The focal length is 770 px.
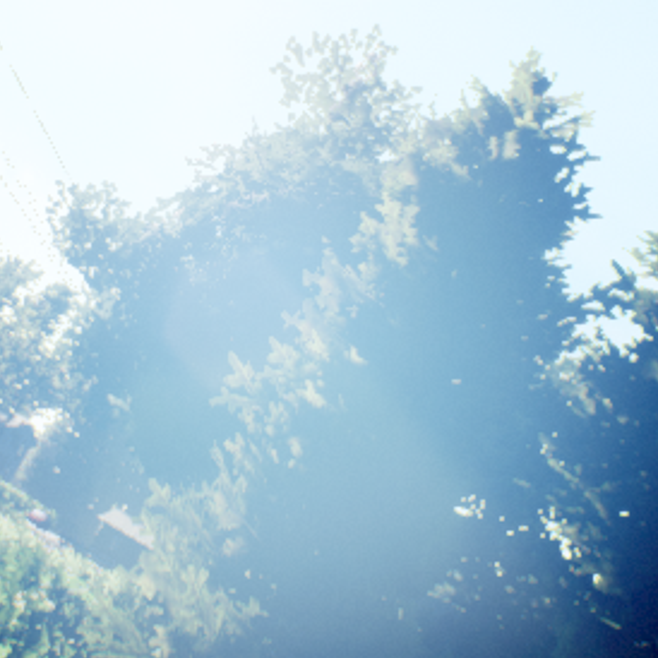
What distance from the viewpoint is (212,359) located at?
26.5m

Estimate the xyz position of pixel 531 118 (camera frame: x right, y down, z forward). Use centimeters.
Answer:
(323, -349, 1271)

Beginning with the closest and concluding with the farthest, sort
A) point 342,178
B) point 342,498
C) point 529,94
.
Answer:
1. point 342,498
2. point 529,94
3. point 342,178

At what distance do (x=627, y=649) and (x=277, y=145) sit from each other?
65.0ft

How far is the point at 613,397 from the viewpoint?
11761mm

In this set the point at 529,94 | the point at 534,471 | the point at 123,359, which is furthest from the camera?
the point at 534,471

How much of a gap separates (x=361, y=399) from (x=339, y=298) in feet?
5.74

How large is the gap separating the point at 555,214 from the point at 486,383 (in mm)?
3373

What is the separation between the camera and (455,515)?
11.6 m

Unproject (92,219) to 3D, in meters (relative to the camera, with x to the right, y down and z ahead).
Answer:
(-9.37, -4.35, 29.06)

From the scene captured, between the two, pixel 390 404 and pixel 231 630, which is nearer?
pixel 231 630

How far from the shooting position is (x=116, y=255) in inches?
1130

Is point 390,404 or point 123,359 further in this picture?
point 123,359

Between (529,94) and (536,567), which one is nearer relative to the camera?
(536,567)

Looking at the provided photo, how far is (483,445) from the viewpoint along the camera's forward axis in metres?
11.6

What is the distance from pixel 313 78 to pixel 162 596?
22.6 meters

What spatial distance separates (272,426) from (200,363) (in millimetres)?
16761

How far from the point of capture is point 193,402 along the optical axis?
25.1 meters

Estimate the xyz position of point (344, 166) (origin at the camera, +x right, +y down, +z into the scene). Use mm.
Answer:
(497, -6140, 28370)

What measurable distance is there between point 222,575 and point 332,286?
4.29 metres

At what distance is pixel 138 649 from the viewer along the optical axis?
31.4 feet

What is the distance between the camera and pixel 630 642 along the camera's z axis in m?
9.59

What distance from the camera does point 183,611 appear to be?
889 cm
